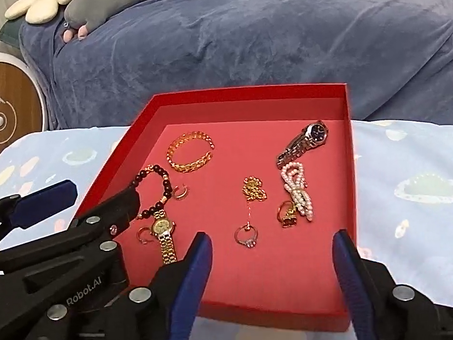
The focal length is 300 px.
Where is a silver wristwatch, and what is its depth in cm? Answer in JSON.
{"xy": [314, 134], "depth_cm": 30.9}
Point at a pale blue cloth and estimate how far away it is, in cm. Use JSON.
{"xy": [451, 202], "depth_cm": 23.3}
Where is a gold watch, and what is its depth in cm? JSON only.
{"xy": [161, 228], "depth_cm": 25.8}
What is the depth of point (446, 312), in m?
0.069
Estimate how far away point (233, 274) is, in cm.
22.5
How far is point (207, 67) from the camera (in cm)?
80.3
